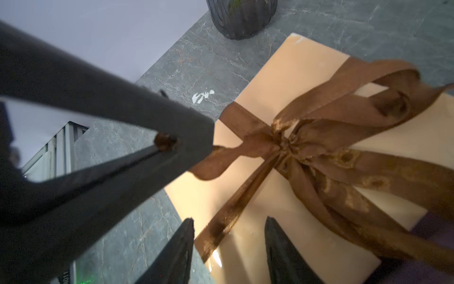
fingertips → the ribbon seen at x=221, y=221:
0.4 in
